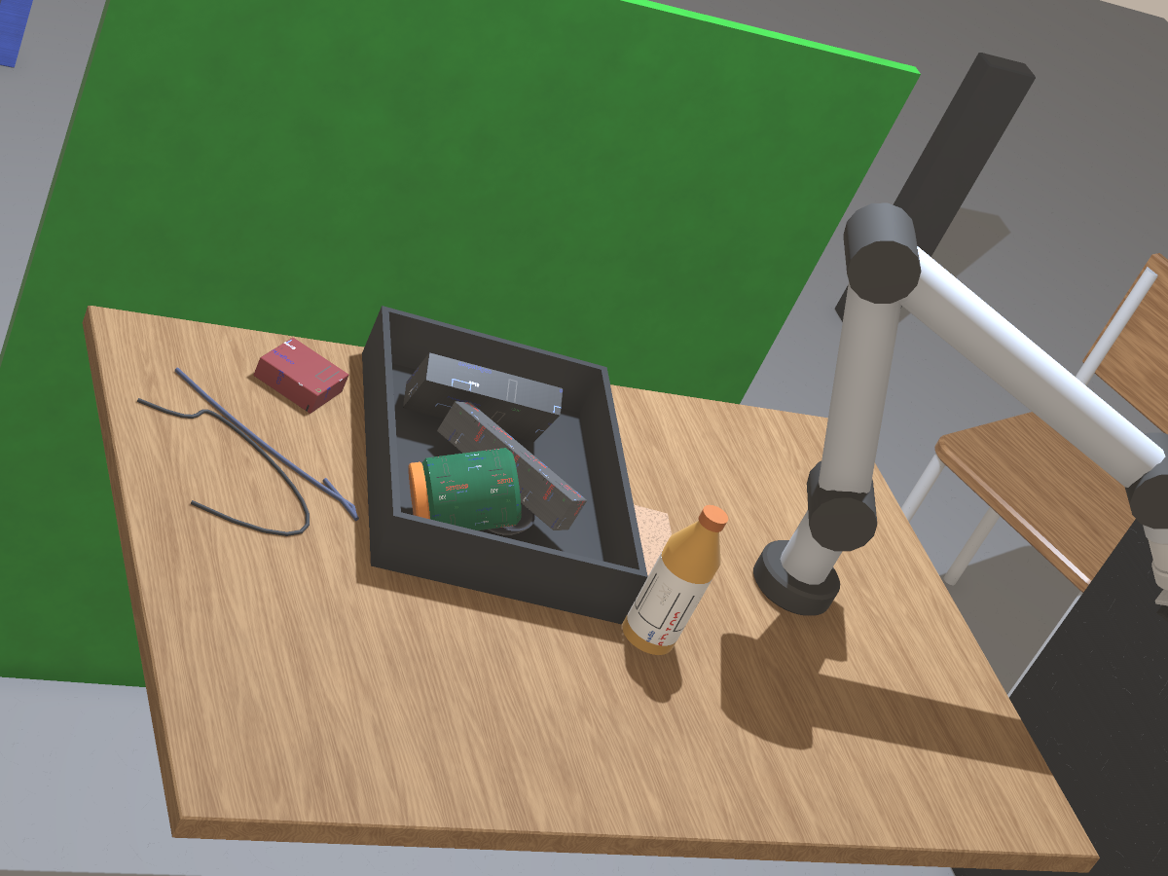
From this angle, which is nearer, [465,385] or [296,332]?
[465,385]

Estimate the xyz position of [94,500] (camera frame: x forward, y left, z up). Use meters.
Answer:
(3.033, 0.701, -0.090)

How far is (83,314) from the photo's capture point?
2816 mm

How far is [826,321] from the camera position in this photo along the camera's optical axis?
5.16 m

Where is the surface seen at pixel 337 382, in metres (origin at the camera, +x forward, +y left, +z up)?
(2.505, 0.292, 0.066)

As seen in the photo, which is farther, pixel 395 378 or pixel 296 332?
pixel 296 332

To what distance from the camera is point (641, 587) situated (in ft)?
7.79

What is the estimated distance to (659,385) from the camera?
3.19 metres

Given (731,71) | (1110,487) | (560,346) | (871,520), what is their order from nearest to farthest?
(871,520), (731,71), (560,346), (1110,487)

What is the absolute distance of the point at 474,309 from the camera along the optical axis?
117.96 inches

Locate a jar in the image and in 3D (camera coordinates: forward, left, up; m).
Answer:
(467,490), at (2.331, 0.128, -0.057)

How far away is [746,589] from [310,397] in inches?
22.40

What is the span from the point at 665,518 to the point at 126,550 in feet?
2.22

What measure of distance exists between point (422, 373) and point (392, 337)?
11.5 cm

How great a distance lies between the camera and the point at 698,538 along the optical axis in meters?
2.31

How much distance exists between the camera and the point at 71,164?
8.729 feet

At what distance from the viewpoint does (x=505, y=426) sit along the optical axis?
2584 mm

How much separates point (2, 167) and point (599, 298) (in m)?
1.75
